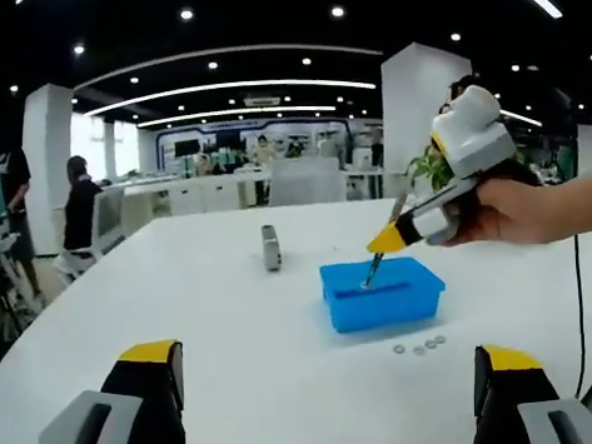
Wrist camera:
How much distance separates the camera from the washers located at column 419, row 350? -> 27.8 cm
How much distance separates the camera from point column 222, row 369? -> 27.9 cm
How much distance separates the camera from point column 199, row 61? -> 341.6 cm
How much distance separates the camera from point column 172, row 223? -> 100.1 cm
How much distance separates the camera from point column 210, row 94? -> 482.9 cm
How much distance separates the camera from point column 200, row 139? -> 530.5 cm
